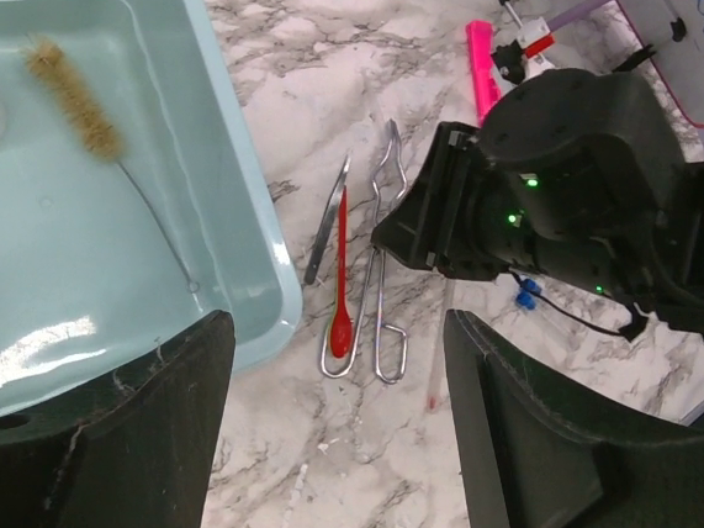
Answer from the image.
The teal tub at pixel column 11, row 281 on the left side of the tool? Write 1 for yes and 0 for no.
1
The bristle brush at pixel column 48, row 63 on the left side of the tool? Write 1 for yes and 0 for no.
1
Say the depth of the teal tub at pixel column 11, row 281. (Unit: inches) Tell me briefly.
The depth is 14 in.
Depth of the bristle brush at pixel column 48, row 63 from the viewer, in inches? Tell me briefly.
Its depth is about 15 in.
